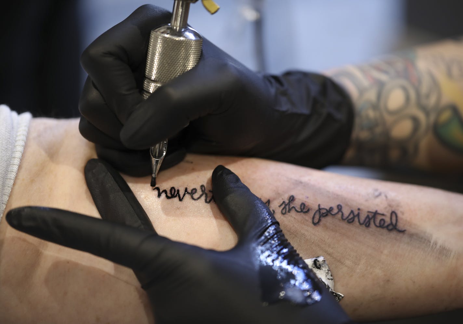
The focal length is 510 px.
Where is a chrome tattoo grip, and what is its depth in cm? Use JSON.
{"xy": [170, 56], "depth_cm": 26.0}
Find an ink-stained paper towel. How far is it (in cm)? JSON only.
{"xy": [324, 274], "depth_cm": 29.1}
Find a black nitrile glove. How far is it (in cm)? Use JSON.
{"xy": [205, 105], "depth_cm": 27.4}
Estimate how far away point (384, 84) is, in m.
0.41
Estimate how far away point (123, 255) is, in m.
0.25
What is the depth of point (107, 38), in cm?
27.4
